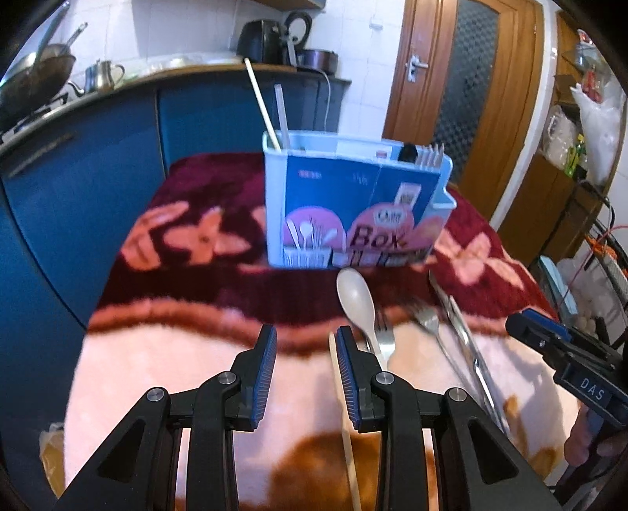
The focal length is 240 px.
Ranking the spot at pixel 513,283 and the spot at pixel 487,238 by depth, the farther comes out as the spot at pixel 487,238.
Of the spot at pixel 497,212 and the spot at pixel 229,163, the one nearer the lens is the spot at pixel 229,163.
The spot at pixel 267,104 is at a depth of 70 centimetres.
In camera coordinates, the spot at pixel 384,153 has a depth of 22 centimetres.
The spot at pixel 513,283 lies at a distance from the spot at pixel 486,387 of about 19 centimetres.
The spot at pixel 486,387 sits 15 centimetres from the camera.
